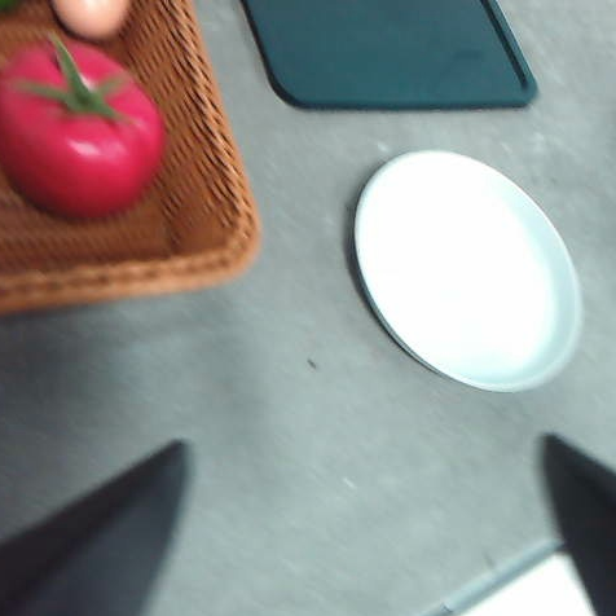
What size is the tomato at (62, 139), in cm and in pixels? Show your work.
Physical size ≈ 7.8 cm
Edges: (15, 187), (128, 74)
Size in pixels = √((128 - 15)² + (187 - 74)²) = 160 px
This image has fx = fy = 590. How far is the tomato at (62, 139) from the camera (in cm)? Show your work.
Depth = focal length × physical size / size in pixels = 590 × 7.8 / 160 = 28.8 cm
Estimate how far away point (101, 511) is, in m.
0.091
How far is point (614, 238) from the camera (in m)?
0.534
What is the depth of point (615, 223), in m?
0.543
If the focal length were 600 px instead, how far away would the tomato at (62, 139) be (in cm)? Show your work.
Depth = focal length × physical size / size in pixels = 600 × 7.8 / 160 = 29.2 cm
